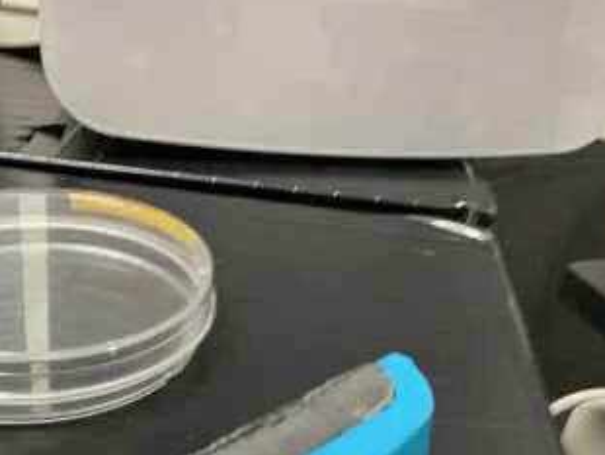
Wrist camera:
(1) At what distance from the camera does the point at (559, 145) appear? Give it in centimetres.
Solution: 38.6
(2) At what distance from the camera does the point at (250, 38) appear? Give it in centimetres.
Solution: 34.4
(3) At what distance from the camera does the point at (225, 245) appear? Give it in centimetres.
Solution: 30.2
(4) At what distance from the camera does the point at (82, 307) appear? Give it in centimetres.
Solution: 24.2
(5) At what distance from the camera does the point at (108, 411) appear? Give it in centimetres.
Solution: 20.7
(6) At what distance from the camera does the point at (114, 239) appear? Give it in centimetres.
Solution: 26.7
